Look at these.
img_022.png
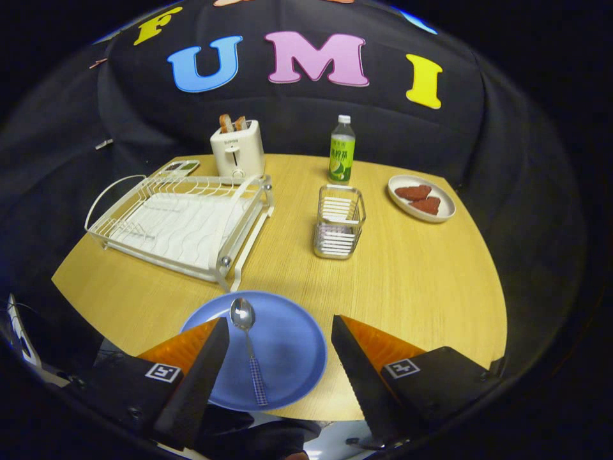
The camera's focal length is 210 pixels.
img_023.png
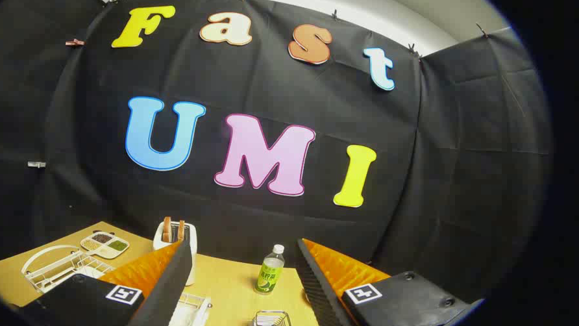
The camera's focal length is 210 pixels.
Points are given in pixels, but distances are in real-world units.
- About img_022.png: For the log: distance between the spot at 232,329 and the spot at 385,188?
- I get 0.528 m.
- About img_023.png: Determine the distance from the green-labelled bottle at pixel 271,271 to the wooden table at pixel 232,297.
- roughly 0.155 m
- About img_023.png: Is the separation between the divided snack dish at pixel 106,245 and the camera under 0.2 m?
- No.
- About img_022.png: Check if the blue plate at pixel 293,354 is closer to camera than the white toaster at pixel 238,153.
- Yes.
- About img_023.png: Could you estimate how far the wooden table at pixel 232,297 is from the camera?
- About 0.483 m.
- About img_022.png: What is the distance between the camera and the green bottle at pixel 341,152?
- Its depth is about 0.473 m.
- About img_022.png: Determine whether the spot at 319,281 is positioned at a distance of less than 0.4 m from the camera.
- Yes.
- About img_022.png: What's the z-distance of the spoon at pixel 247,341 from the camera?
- The depth is 0.232 m.
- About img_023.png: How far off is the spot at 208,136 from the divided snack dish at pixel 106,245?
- approx 0.596 m
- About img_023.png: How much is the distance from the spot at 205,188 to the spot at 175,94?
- That's roughly 0.427 m.
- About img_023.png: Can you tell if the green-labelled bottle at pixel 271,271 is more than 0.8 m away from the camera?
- No.
